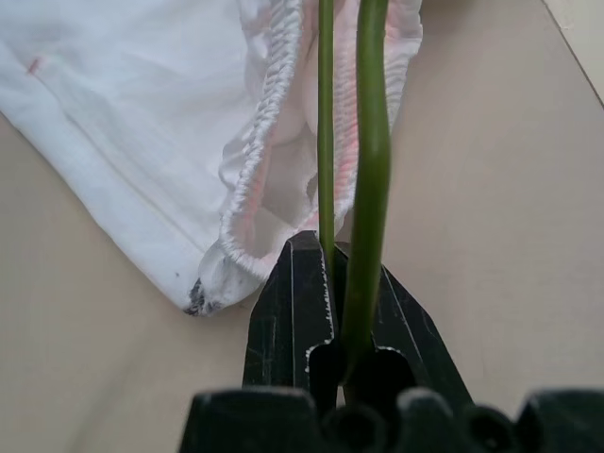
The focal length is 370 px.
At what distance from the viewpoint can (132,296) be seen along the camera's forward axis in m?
0.153

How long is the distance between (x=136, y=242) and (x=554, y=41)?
0.823ft

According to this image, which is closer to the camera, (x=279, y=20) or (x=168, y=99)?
(x=279, y=20)

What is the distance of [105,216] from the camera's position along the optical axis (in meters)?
0.159

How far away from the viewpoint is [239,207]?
0.385 ft

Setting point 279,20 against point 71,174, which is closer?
point 279,20

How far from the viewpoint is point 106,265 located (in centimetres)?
15.6

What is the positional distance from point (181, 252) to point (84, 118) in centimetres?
8.1

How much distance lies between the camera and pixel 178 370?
14.6 cm

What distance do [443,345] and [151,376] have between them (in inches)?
4.84

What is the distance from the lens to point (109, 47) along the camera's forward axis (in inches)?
7.28

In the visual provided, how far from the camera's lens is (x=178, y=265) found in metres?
0.150

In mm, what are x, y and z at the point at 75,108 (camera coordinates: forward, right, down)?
(173, -103, -54)

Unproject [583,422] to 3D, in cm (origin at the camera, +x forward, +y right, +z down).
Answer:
(4.5, 3.4, 2.4)

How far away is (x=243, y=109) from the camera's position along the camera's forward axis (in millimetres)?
180

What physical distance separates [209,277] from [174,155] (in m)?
0.067

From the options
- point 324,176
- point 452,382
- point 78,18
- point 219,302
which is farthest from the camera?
point 78,18

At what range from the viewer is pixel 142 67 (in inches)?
7.21

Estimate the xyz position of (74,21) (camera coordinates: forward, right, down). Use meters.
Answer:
(0.188, -0.113, -0.103)

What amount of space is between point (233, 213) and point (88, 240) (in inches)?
3.21

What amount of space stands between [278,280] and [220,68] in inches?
5.91

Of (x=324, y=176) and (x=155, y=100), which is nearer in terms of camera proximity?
(x=324, y=176)

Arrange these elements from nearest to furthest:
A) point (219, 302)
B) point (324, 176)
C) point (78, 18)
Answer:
point (324, 176) → point (219, 302) → point (78, 18)
